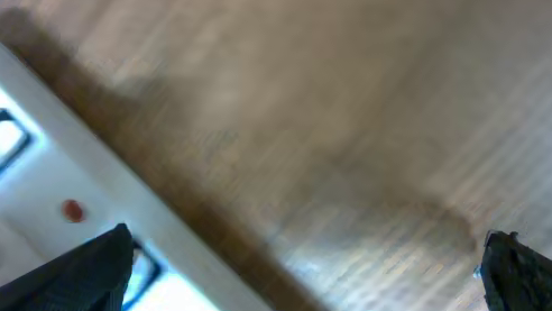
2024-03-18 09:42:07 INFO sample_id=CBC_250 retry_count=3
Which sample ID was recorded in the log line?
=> CBC_250
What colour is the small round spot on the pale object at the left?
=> Reddish brown
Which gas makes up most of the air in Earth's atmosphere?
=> Nitrogen
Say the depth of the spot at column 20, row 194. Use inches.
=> 4.0 inches
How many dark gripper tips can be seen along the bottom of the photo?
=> There are two dark gripper tips.
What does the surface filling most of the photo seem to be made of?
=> Wood
